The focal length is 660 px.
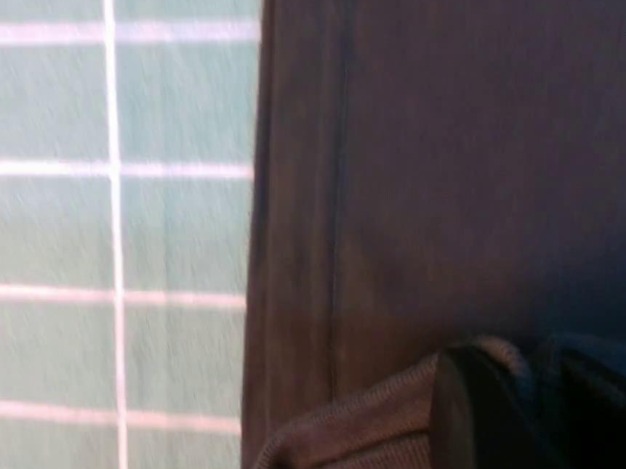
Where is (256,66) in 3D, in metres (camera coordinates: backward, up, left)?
(-0.194, 0.050, 0.017)

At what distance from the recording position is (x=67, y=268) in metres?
0.21

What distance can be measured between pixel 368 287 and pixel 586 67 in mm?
81

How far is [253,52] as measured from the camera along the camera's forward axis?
193mm

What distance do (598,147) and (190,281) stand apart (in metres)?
0.12

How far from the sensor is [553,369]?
111 mm

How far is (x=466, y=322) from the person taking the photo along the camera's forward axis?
191 mm

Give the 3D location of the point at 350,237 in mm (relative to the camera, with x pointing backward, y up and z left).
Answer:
(-190, -1, -11)

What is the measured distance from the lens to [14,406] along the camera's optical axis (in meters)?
0.22

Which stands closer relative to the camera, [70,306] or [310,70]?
[310,70]

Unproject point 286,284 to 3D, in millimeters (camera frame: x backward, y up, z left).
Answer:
(-195, -15, 8)

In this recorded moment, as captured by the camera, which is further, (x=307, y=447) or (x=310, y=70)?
(x=310, y=70)

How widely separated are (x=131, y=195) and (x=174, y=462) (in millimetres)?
89

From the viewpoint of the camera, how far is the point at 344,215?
0.622ft

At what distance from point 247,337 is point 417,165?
73mm

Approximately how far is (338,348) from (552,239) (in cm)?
6.6

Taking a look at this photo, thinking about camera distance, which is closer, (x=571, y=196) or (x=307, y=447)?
(x=307, y=447)

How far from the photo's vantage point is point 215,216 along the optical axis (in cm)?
20.1

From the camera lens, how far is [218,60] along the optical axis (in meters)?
0.19

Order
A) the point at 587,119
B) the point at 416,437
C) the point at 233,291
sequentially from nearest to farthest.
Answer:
the point at 416,437 → the point at 587,119 → the point at 233,291

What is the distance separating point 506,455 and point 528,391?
0.074 ft

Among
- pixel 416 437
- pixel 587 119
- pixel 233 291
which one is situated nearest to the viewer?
pixel 416 437

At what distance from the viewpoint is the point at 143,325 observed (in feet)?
0.68
